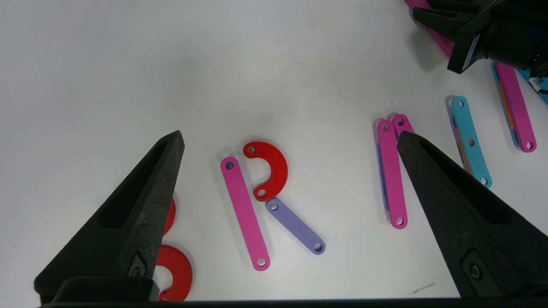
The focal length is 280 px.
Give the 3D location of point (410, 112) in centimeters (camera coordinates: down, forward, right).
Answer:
(-4.9, 34.1, 17.3)

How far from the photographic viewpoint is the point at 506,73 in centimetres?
34.6

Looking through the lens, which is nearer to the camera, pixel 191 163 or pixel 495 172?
pixel 191 163

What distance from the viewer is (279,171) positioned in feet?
1.04

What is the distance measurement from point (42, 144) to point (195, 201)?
0.577ft

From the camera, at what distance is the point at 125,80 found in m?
0.31

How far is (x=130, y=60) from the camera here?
31.0 cm

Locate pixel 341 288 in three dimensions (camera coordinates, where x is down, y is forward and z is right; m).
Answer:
(0.162, 0.326, 0.083)

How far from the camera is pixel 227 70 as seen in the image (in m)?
0.32

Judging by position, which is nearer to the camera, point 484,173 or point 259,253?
point 259,253

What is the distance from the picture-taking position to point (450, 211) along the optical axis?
0.284ft

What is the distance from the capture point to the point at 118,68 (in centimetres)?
30.8

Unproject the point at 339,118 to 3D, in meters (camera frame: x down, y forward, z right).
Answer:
(-0.040, 0.331, 0.082)

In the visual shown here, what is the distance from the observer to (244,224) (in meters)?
0.30

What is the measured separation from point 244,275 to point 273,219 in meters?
0.07

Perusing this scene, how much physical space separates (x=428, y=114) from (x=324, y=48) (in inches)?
6.05

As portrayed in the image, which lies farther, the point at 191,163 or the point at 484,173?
the point at 484,173

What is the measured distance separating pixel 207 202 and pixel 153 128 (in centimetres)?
10.4

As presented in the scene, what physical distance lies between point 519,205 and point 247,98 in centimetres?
37.4

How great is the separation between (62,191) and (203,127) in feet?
0.55

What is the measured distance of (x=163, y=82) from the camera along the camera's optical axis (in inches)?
12.30
